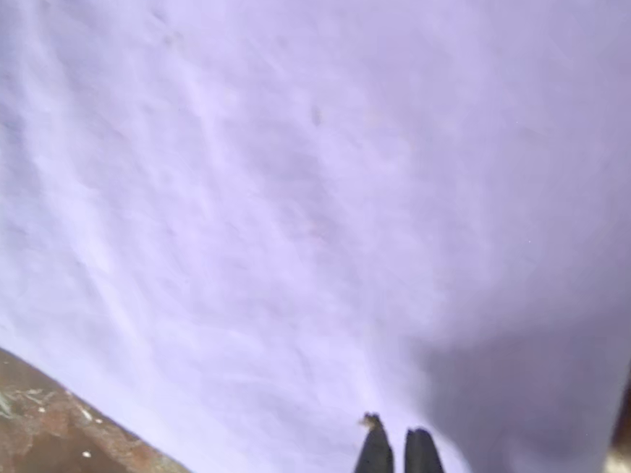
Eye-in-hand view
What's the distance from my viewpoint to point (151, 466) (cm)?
19cm.

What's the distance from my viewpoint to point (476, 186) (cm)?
9cm.

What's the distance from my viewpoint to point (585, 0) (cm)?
7cm.

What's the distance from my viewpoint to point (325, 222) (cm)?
11cm.

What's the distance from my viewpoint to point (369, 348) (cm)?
12cm.

